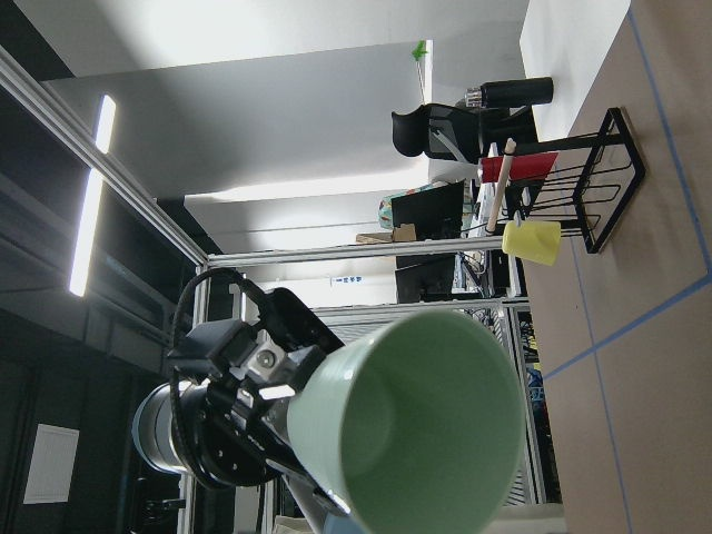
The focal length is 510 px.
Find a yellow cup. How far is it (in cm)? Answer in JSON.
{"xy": [535, 239], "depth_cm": 85.2}
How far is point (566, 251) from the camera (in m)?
1.065
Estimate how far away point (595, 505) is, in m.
1.012
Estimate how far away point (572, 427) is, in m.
1.123
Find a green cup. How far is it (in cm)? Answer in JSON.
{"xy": [406, 423], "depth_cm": 28.0}
